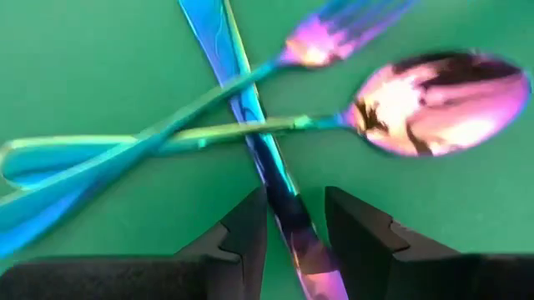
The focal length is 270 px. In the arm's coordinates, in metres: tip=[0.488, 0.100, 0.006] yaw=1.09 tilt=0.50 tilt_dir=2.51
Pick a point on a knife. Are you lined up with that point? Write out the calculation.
Knife: pixel (287, 200)
Where the gripper would land: (295, 196)
Offset right in the image: about -0.004 m
Offset up in the image: about -0.001 m
Image right, in the arm's axes = (cos(yaw), sin(yaw)) = (cos(1.09), sin(1.09)) = (0.462, 0.887)
Image up, in the arm's axes = (-sin(yaw), cos(yaw)) = (-0.887, 0.462)
Move = offset right * image right + offset up * image up = -0.004 * (0.462, 0.887) + (-0.001) * (-0.887, 0.462) = (-0.001, -0.004) m
Goal = tip + move = (0.488, 0.100) + (-0.001, -0.004) = (0.487, 0.096) m
Length of the move = sqrt((-0.001)^2 + (-0.004)^2) = 0.004 m
Lined up (within 0.02 m)? 0.004 < 0.02, so yes
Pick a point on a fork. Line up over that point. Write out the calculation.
Fork: pixel (335, 33)
Where the gripper would land: (295, 196)
Offset right in the image: about 0.016 m
Offset up in the image: about 0.068 m
Image right, in the arm's axes = (cos(yaw), sin(yaw)) = (cos(1.09), sin(1.09)) = (0.462, 0.887)
Image up, in the arm's axes = (-sin(yaw), cos(yaw)) = (-0.887, 0.462)
Move = offset right * image right + offset up * image up = 0.016 * (0.462, 0.887) + 0.068 * (-0.887, 0.462) = (-0.053, 0.046) m
Goal = tip + move = (0.488, 0.100) + (-0.053, 0.046) = (0.435, 0.146) m
Length of the move = sqrt((-0.053)^2 + 0.046^2) = 0.070 m
Already lined up (within 0.02 m)? 0.070 >= 0.02, so no
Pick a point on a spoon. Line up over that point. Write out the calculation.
Spoon: pixel (441, 92)
Where the gripper would land: (295, 196)
Offset right in the image: about 0.053 m
Offset up in the image: about 0.040 m
Image right, in the arm's axes = (cos(yaw), sin(yaw)) = (cos(1.09), sin(1.09)) = (0.462, 0.887)
Image up, in the arm's axes = (-sin(yaw), cos(yaw)) = (-0.887, 0.462)
Move = offset right * image right + offset up * image up = 0.053 * (0.462, 0.887) + 0.040 * (-0.887, 0.462) = (-0.011, 0.065) m
Goal = tip + move = (0.488, 0.100) + (-0.011, 0.065) = (0.477, 0.165) m
Length of the move = sqrt((-0.011)^2 + 0.065^2) = 0.066 m
Already lined up (within 0.02 m)? 0.066 >= 0.02, so no
